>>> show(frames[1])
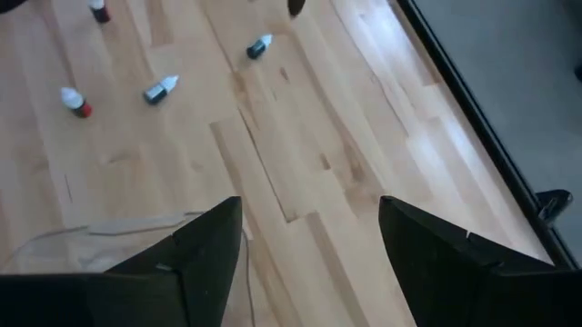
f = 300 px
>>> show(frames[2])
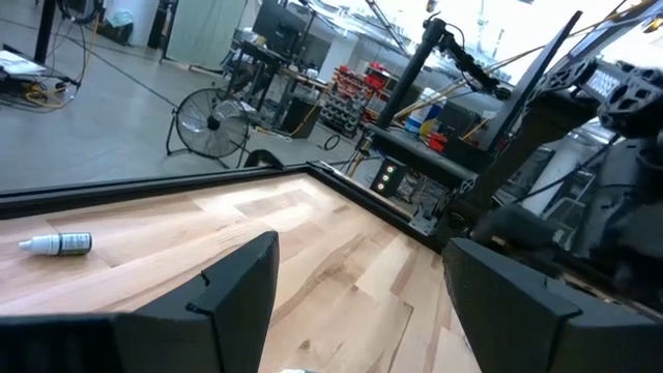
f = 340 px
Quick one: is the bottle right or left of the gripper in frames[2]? left
